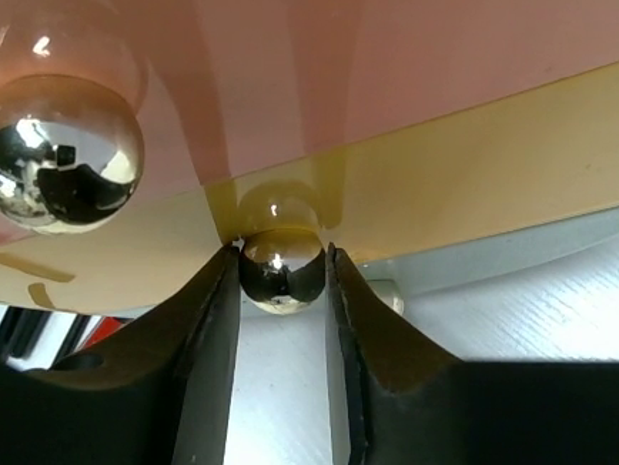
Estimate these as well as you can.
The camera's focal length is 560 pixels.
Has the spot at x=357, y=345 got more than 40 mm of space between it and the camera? yes
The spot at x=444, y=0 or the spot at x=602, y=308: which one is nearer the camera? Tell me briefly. The spot at x=444, y=0.
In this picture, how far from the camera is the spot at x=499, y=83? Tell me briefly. Looks like 101 mm.
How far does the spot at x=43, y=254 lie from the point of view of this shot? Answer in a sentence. The spot at x=43, y=254 sits about 152 mm away.
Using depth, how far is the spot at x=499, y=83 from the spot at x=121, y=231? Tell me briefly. 97 mm
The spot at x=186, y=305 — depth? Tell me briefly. 102 mm from the camera.
